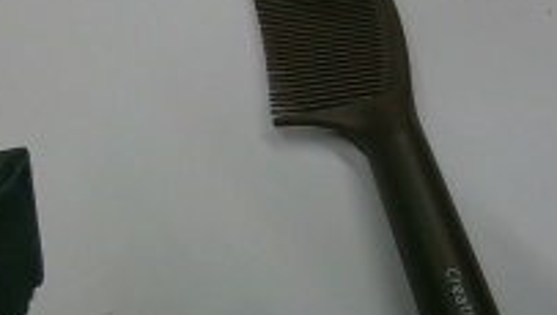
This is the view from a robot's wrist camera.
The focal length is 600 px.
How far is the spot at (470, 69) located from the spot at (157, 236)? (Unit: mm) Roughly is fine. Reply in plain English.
Approximately 123 mm.
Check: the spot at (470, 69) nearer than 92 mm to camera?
nope
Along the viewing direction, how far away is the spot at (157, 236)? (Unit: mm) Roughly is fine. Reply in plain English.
Roughly 169 mm from the viewpoint.
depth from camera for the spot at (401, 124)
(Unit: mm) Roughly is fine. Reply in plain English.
The spot at (401, 124) sits about 178 mm away.
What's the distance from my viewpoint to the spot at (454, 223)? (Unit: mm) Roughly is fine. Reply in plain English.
Looks like 156 mm.
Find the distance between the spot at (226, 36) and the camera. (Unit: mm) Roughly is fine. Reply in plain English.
I'd estimate 214 mm.
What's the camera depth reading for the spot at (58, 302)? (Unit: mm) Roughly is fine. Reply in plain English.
Maybe 156 mm.
